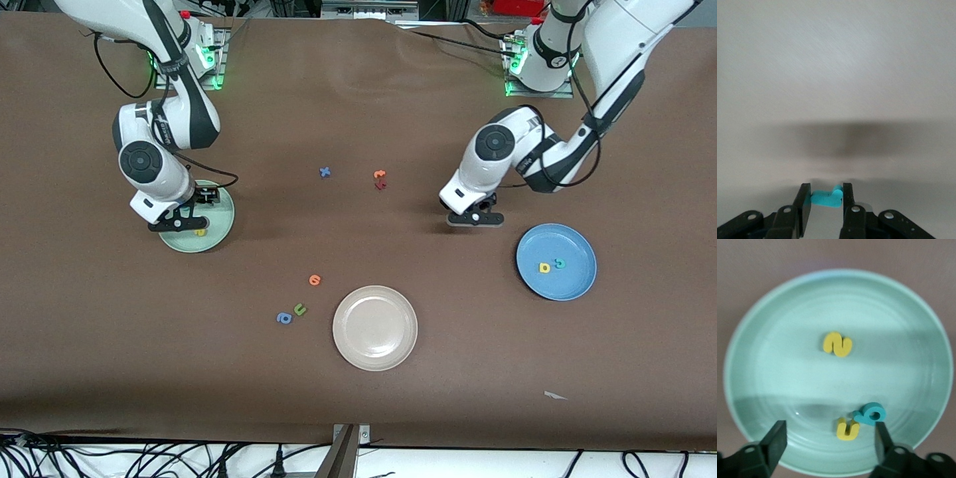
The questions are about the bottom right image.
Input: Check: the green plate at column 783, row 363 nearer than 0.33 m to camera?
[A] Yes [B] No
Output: [A]
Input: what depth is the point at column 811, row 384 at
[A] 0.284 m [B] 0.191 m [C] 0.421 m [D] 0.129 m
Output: [B]
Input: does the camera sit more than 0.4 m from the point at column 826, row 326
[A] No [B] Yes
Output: [A]
